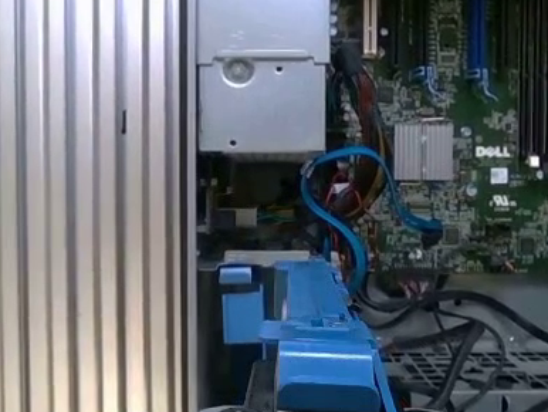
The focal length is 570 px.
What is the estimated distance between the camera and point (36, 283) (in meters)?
0.44

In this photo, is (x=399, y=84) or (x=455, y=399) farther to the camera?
(x=399, y=84)

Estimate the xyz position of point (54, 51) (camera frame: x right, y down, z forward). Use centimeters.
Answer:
(-17.0, -11.9, 43.3)

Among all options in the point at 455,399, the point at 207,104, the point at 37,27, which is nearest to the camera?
the point at 207,104

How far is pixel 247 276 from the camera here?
28.7 cm

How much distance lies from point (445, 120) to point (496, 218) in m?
0.09

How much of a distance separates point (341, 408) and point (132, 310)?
1.151 feet

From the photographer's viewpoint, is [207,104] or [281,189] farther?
[281,189]

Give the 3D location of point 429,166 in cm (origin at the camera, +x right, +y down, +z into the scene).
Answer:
(11.6, -2.9, 42.0)

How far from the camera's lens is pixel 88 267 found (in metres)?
0.44

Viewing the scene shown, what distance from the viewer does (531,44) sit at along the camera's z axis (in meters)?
0.42

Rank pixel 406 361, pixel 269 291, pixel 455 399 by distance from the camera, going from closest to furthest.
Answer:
pixel 269 291, pixel 455 399, pixel 406 361

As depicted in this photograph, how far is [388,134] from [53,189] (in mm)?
261

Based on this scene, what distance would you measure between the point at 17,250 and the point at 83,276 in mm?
55

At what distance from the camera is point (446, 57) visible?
16.61 inches

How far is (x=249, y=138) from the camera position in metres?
0.28

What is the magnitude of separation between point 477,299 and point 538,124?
14.1 centimetres

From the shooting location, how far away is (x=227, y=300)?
290 mm

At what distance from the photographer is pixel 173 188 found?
442 mm

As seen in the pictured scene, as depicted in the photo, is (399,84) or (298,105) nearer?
(298,105)

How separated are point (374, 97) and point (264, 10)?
113 mm

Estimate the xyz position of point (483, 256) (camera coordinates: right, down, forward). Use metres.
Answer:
(0.160, 0.039, 0.431)

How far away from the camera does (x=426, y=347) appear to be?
42.0 centimetres
